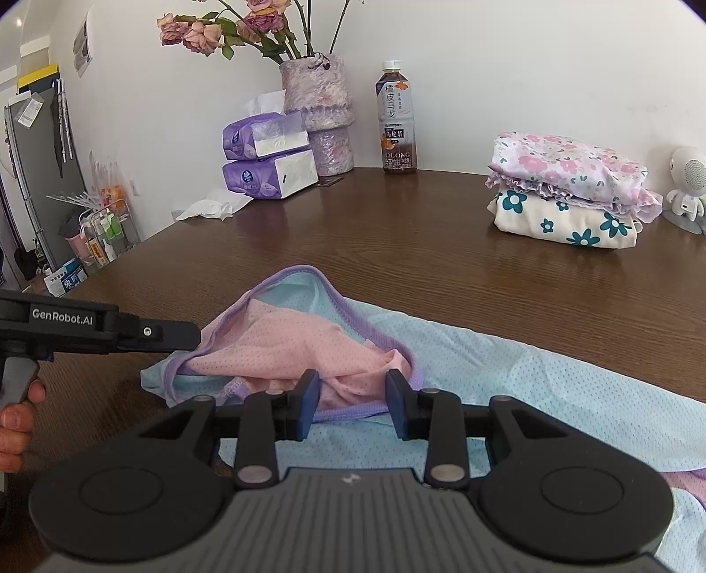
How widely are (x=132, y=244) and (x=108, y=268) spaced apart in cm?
149.1

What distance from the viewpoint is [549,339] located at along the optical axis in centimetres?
19.0

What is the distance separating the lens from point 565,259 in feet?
0.879

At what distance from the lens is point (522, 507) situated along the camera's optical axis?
4.3 cm

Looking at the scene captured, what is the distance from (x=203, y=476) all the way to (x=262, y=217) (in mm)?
439

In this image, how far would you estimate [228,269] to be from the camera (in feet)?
1.085

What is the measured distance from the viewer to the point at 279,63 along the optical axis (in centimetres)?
50.4

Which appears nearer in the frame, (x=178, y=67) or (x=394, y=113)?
(x=394, y=113)

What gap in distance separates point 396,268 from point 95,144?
85.83 inches

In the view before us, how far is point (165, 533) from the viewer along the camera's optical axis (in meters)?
0.036

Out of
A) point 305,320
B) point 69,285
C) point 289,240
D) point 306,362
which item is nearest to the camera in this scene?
point 306,362

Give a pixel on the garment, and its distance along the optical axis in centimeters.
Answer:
[308,344], 16.1 centimeters

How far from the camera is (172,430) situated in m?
0.070

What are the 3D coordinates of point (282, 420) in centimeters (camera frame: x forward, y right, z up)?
(8.7, -2.0, -3.4)

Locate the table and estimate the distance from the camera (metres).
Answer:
[397, 246], 0.324 metres

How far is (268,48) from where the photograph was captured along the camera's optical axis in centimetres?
47.1

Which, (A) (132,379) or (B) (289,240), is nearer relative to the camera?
(A) (132,379)

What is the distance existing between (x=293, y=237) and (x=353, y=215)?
0.086 meters

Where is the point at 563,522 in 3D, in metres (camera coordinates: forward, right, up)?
(0.037, 0.036, -0.038)
